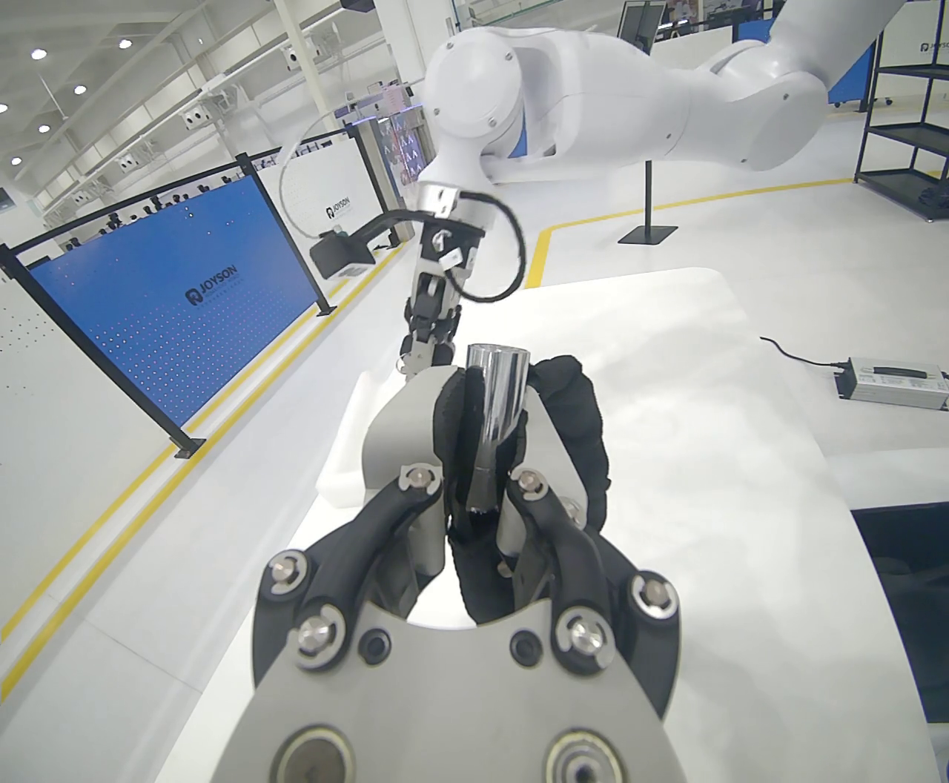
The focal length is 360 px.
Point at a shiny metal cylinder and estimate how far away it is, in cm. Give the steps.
Location: (495, 374)
Edge pixels: (482, 511), (499, 345)
Apparent span = √((499 - 482)² + (511 - 345)²) = 167 px
Actual span ≈ 5.0 cm
Depth = focal length · actual span / apparent span = 360 · 5.0 / 167 = 10.8 cm
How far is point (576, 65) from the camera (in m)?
0.250
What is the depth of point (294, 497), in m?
1.414
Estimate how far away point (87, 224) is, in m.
1.507
